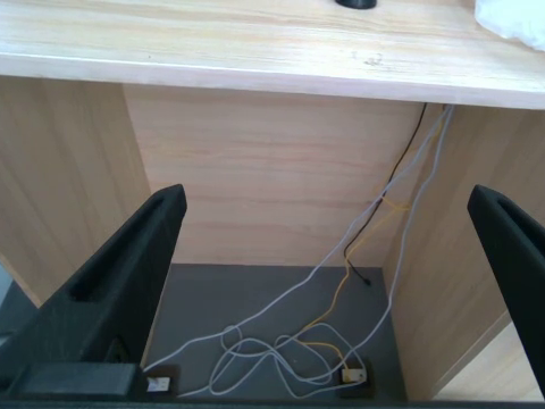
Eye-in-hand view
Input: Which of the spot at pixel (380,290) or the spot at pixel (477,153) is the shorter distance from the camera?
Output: For the spot at pixel (380,290) versus the spot at pixel (477,153), closer to the camera is the spot at pixel (477,153).
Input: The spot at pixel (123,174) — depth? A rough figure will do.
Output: From where the picture was taken, the spot at pixel (123,174) is about 878mm away.
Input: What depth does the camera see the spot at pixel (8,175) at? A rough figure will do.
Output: The spot at pixel (8,175) appears at a camera distance of 522mm.
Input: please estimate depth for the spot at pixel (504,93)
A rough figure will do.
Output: The camera sees the spot at pixel (504,93) at a depth of 292mm.
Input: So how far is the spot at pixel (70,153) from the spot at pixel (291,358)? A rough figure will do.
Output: The segment joining the spot at pixel (70,153) and the spot at pixel (291,358) has a length of 788mm.
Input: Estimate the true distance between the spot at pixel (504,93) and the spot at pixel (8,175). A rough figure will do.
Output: The real-world distance between the spot at pixel (504,93) and the spot at pixel (8,175) is approximately 584mm.
